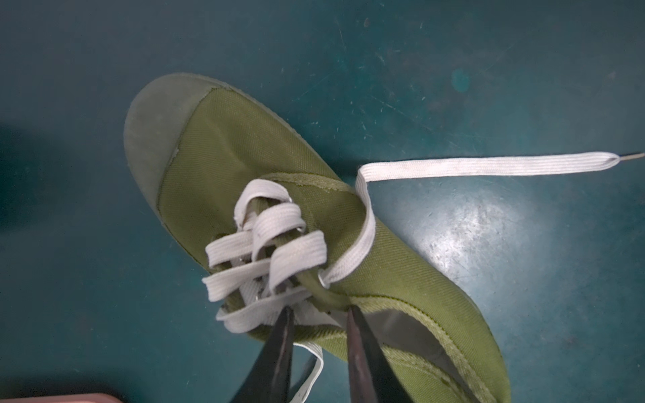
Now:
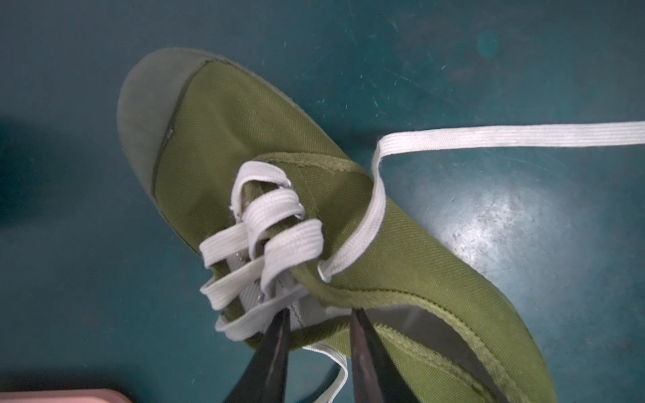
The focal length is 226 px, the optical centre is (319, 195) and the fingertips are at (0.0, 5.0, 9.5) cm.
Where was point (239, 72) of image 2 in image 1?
[242, 99]
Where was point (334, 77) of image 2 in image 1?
[327, 102]
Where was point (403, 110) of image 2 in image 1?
[388, 134]
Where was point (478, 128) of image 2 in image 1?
[443, 160]
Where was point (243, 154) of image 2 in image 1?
[245, 173]
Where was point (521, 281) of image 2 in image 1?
[487, 286]
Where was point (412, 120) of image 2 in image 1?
[395, 143]
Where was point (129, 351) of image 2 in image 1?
[123, 355]
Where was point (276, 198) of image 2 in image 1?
[285, 210]
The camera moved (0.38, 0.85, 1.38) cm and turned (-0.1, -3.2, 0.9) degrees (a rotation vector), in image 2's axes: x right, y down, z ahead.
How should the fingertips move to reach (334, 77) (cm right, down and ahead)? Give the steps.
In image 1: (327, 102)
Lens distortion: small
With the camera's turn undone = (327, 102) rotated by (0.1, 3.2, -0.9) degrees = (338, 101)
Parallax in y = 101 − 77 = 24 px
Pixels from centre = 101 − 195 = -94 px
Depth = (focal length × move down − pixels from centre × move ahead) / parallax = (226 × 0.85 − (-94) × 1.38) / 24 = (192.1 − (-129.72)) / 24 = 321.82 / 24 = 13.4 cm
Right of the camera ≈ 0.9 cm
Down from the camera ≈ -6.6 cm
From the fingertips = (right, down, depth) − fingertips = (0.9, -6.6, 13.4) − (0.0, 5.0, 9.5) = (0.9, -11.6, 3.9) cm
Would the fingertips close on that exact spot? no
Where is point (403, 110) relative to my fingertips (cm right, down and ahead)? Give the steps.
In image 1: (388, 134)
Lens distortion: small
With the camera's turn undone = (388, 134) rotated by (0.1, 3.2, -0.9) degrees = (401, 131)
Parallax in y = 131 − 110 = 21 px
Pixels from centre = 131 − 195 = -64 px
Depth = (focal length × move down − pixels from centre × move ahead) / parallax = (226 × 0.85 − (-64) × 1.38) / 21 = (192.1 − (-88.32)) / 21 = 280.42 / 21 = 13.4 cm
Right of the camera ≈ 5.0 cm
Down from the camera ≈ -4.7 cm
From the fingertips = (right, down, depth) − fingertips = (5.0, -4.7, 13.4) − (0.0, 5.0, 9.5) = (5.0, -9.7, 3.9) cm
Would the fingertips close on that exact spot? no
